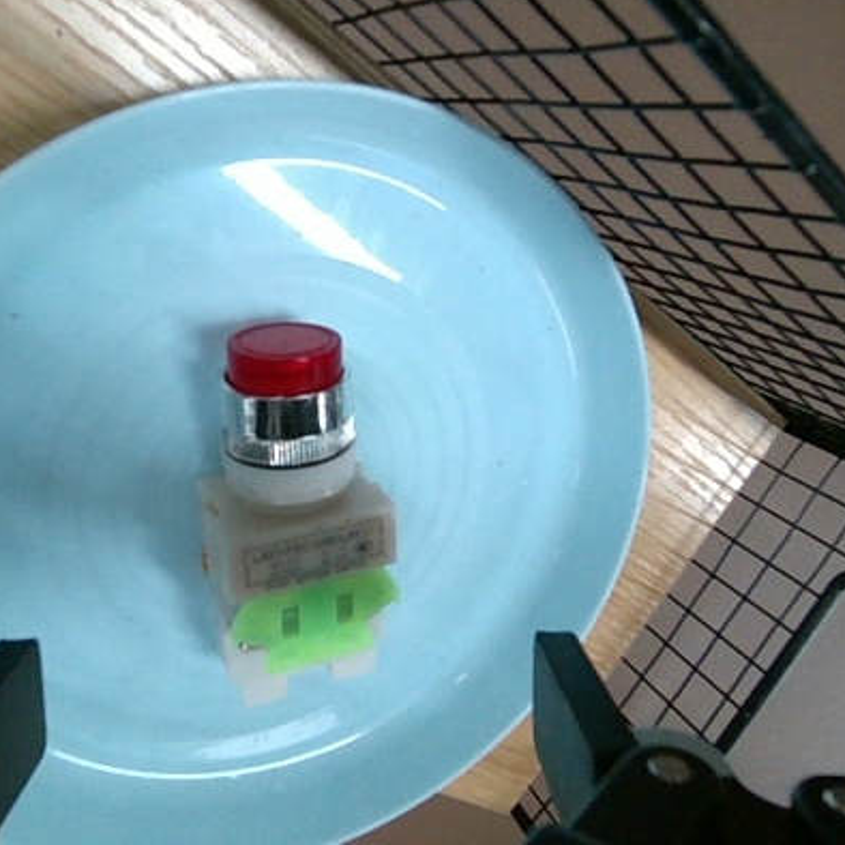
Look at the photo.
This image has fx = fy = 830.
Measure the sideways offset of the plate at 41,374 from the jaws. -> left: 5.1 cm
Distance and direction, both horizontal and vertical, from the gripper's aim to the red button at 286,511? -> left: 0.2 cm and up: 2.7 cm
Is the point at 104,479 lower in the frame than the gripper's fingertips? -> no
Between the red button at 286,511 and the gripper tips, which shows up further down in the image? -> the gripper tips
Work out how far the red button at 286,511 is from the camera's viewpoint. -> about 16.8 cm
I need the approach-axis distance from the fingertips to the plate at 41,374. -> about 0.9 cm
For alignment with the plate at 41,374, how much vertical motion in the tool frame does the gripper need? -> up: 5.5 cm
